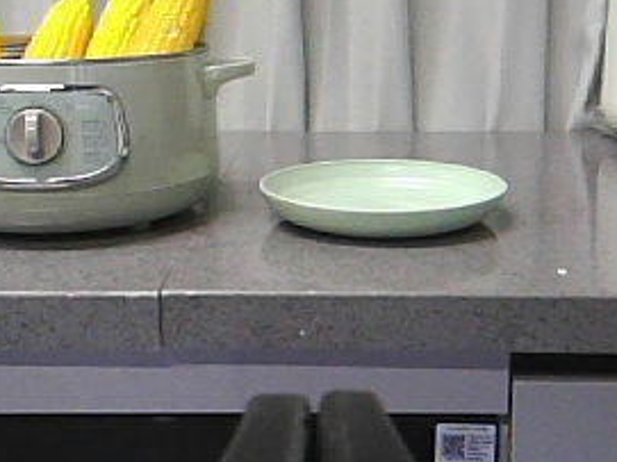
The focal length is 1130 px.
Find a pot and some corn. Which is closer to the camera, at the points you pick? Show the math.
Pot: pixel (21, 144), depth ≈ 79.4 cm
Corn: pixel (67, 30), depth ≈ 97.1 cm
Compare the depths: 79.4 < 97.1
Answer: pot
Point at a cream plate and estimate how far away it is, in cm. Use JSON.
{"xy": [340, 185], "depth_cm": 97.6}
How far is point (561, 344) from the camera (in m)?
0.731
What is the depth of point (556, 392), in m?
0.750
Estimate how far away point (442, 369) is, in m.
0.750
